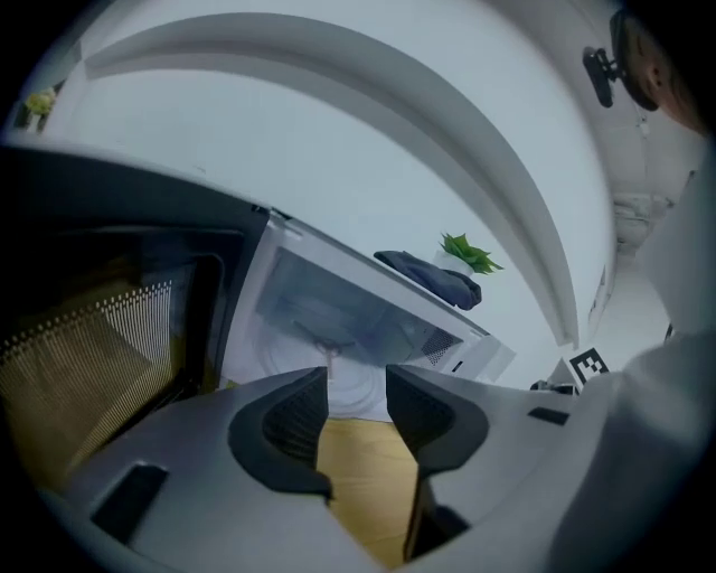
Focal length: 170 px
### For the turntable plate at [348, 390] and point [373, 249], which is farther from the camera?
point [373, 249]

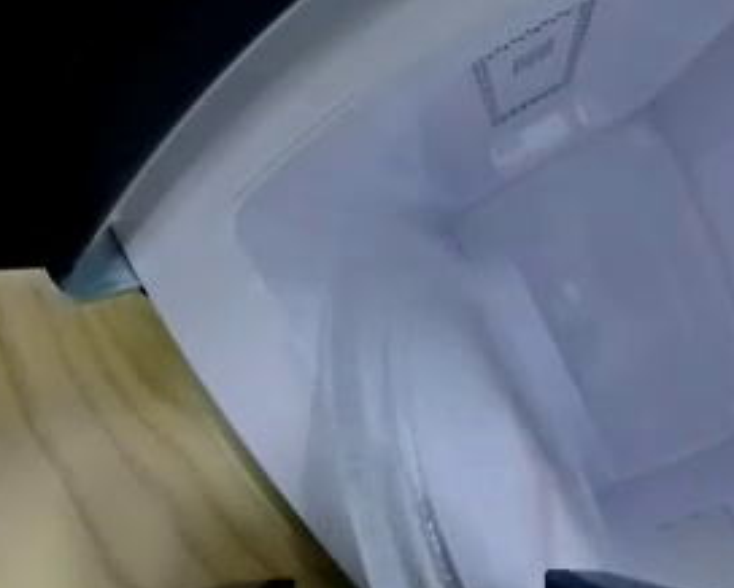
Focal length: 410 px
### For point [684, 147] and point [68, 470], which is farther from the camera?
point [684, 147]

